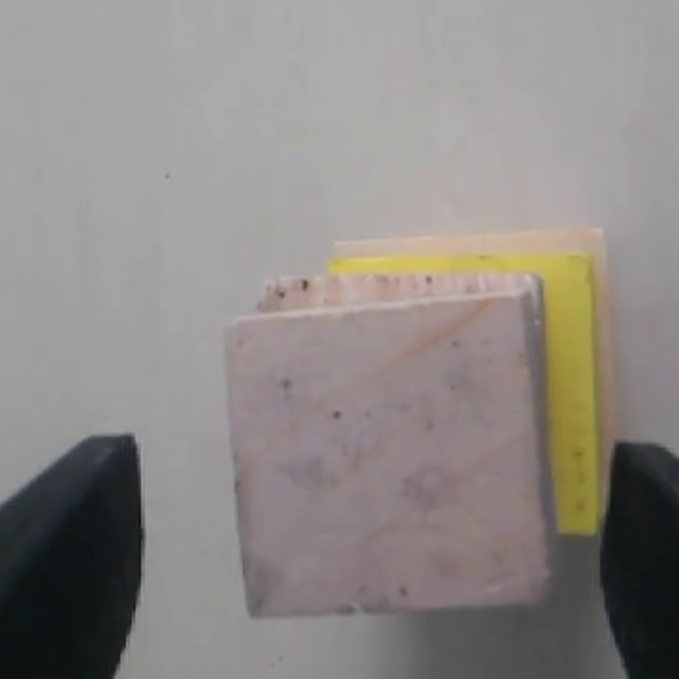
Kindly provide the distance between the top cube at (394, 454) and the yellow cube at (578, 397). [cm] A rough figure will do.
approximately 9 centimetres
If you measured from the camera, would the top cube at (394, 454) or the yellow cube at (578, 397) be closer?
the top cube
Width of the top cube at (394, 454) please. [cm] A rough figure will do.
approximately 4 centimetres
